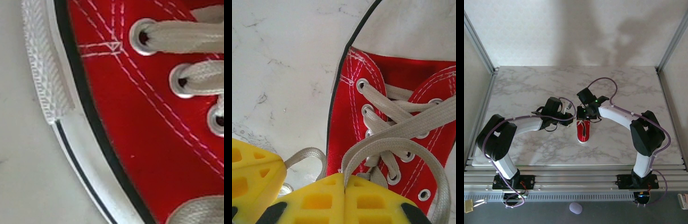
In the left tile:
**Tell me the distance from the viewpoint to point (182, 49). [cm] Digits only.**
12.4

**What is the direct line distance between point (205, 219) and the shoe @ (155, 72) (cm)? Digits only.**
4.6

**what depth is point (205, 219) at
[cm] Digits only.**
9.9

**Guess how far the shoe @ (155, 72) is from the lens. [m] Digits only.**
0.126

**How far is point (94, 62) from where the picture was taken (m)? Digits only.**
0.123

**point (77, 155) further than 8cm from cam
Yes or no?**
yes

